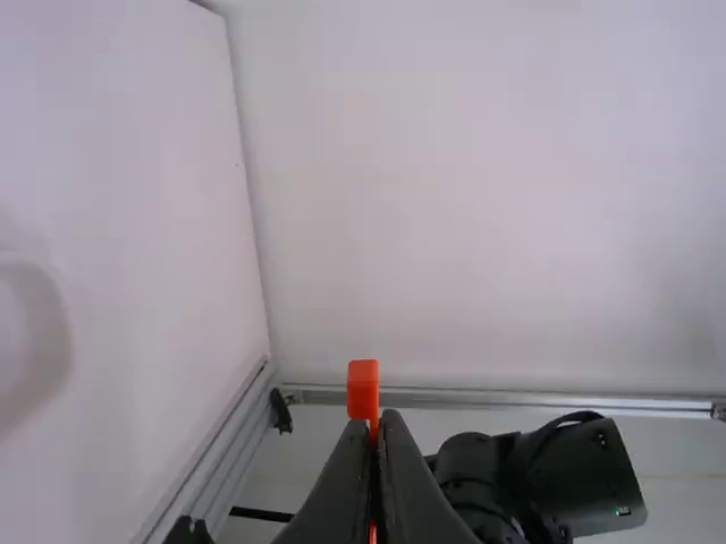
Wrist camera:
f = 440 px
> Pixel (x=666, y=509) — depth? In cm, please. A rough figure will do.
100 centimeters.
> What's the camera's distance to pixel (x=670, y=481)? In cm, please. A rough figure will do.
98 centimeters.
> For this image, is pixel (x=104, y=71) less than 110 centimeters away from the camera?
Yes.
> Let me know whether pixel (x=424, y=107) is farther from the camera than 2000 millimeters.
No.
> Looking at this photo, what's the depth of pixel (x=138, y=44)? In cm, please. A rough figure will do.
56 centimeters.
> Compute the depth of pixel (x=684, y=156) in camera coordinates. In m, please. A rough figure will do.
0.78 meters.
